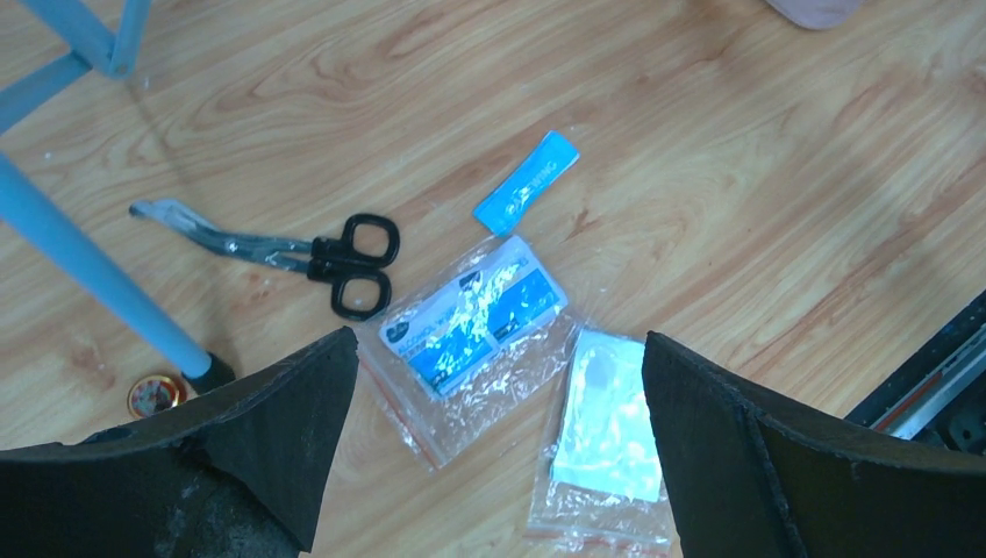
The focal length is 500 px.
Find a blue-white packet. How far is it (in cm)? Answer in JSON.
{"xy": [501, 209], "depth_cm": 30.6}
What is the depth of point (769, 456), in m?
0.081
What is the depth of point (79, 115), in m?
0.277
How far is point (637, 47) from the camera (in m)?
0.342
